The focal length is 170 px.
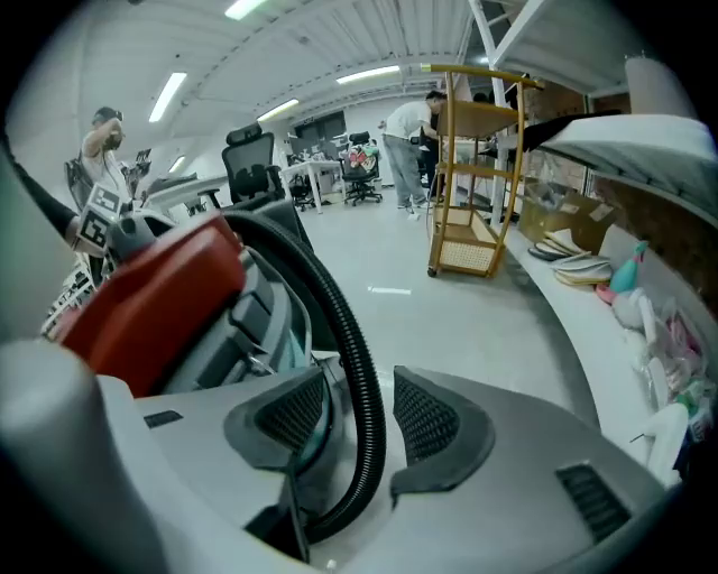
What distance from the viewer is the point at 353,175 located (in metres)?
2.392

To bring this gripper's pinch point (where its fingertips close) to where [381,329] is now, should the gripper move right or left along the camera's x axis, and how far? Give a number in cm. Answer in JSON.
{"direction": "right", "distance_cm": 9.9}

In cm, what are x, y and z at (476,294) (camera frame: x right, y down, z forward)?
(49.3, 4.3, 60.4)

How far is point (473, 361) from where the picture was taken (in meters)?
0.395

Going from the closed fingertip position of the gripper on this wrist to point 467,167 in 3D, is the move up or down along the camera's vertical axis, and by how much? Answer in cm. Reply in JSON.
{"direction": "up", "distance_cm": 45.0}

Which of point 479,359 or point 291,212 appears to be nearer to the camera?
point 291,212

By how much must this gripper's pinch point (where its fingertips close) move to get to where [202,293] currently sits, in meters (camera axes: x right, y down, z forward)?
(-0.114, -0.046, 0.002)

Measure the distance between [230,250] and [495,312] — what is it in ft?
2.440

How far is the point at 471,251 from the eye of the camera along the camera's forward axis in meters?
0.624

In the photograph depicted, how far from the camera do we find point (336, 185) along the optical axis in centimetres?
315.3

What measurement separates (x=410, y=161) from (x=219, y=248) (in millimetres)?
2135

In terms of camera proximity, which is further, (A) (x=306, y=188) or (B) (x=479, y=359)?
(A) (x=306, y=188)

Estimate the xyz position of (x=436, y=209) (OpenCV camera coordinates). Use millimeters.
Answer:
(579, -527, 1073)

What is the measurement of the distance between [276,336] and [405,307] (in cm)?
54.8

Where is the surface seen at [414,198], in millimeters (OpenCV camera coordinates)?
(739, -1049, 1911)

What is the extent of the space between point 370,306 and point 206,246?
58.6 cm

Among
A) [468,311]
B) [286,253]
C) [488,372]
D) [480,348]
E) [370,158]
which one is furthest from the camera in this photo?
[370,158]

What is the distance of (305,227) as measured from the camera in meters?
1.900

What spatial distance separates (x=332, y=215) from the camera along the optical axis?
2.184 metres

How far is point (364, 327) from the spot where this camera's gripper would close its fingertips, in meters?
0.482

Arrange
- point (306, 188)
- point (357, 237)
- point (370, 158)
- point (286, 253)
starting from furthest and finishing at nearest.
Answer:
1. point (306, 188)
2. point (370, 158)
3. point (357, 237)
4. point (286, 253)

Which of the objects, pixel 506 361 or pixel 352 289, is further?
pixel 352 289

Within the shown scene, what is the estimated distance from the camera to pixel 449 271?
0.756 metres

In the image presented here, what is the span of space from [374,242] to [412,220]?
24.36 inches

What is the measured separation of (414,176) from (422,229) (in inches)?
36.25

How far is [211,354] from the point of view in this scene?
95 millimetres

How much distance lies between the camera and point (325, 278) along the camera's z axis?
0.196 meters
